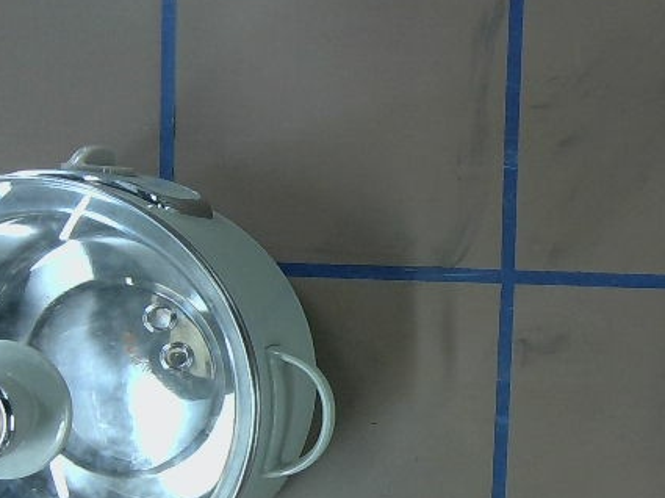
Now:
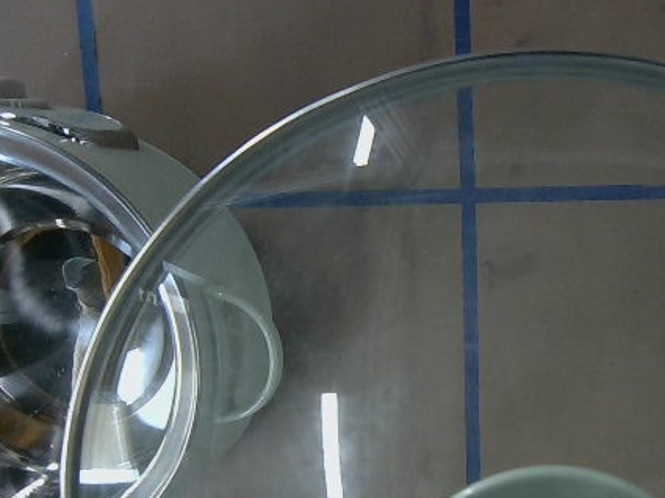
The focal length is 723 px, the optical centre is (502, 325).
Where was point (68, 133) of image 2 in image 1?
[154, 200]
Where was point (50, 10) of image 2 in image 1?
[138, 88]
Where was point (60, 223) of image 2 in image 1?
[129, 281]
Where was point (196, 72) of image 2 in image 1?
[265, 151]
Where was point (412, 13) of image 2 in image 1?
[467, 111]
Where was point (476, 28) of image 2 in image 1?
[524, 128]
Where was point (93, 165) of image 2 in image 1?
[178, 229]
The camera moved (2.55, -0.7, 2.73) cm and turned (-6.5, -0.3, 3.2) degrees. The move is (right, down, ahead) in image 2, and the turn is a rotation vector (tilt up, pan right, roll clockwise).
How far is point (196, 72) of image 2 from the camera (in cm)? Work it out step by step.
Match in image 1: (265, 151)
Lens distortion: small
With the camera's turn undone = (265, 151) rotated by (6.5, 0.3, -3.2) degrees = (249, 76)
Parallax in x = 249 − 196 = 53 px
Pixels from centre = 249 − 502 = -253 px
Depth = (focal length × move right − pixels from centre × move ahead) ÷ parallax = (723 × 2.55 − (-253) × 2.73) ÷ 53 = (1843.65 − (-690.69)) ÷ 53 = 2534.34 ÷ 53 = 47.8 cm
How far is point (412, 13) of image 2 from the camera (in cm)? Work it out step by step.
Match in image 1: (467, 111)
Lens distortion: small
With the camera's turn undone = (467, 111) rotated by (6.5, 0.3, -3.2) degrees = (455, 21)
Parallax in x = 455 − 412 = 43 px
Pixels from centre = 455 − 502 = -47 px
Depth = (focal length × move right − pixels from centre × move ahead) ÷ parallax = (723 × 2.55 − (-47) × 2.73) ÷ 43 = (1843.65 − (-128.31)) ÷ 43 = 1971.96 ÷ 43 = 45.9 cm
